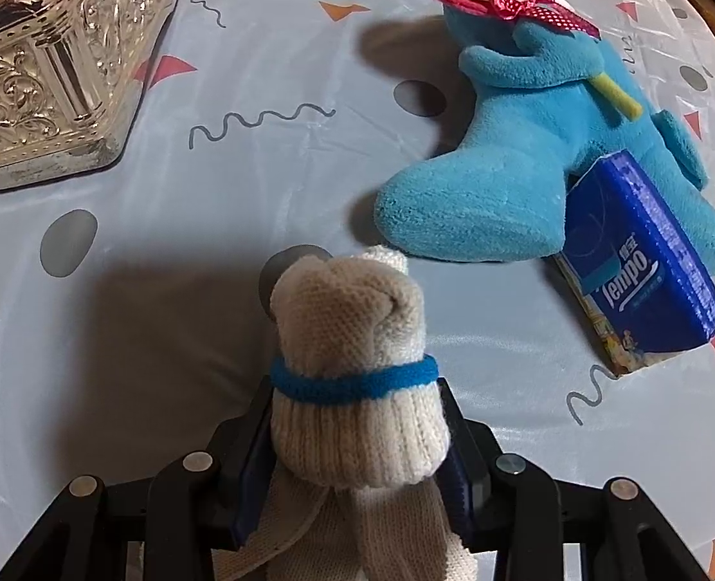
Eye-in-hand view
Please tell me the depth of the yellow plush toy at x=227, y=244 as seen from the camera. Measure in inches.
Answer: not found
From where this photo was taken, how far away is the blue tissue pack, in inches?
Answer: about 4.2 in
